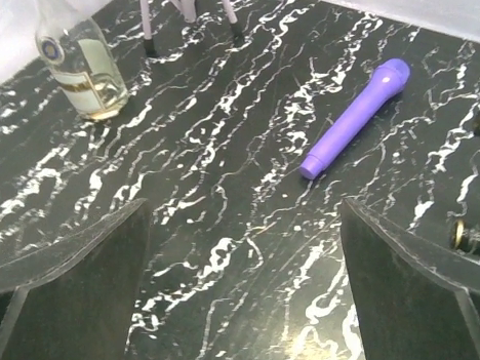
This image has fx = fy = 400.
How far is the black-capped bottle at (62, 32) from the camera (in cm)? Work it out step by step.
Real size ≈ 7.7 cm
Edge pixels: (38, 48), (87, 17)
Size in pixels = sqrt((87 - 38)^2 + (48 - 17)^2) = 58 px
Distance = focal length * real size / size in pixels = 400 * 7.7 / 58 = 53.1 cm
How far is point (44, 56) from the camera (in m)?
0.539
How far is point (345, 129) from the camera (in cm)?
53.7
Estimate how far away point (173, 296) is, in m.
0.458
